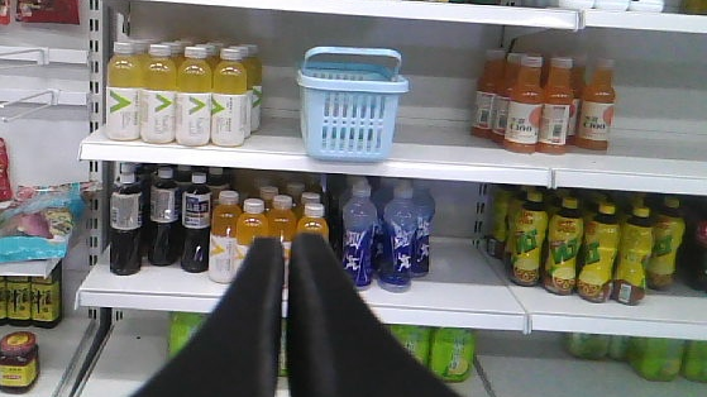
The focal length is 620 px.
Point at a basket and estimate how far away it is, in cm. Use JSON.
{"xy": [348, 110], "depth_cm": 111.0}
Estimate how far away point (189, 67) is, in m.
1.148
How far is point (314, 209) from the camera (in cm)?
122.3
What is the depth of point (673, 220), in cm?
134.2
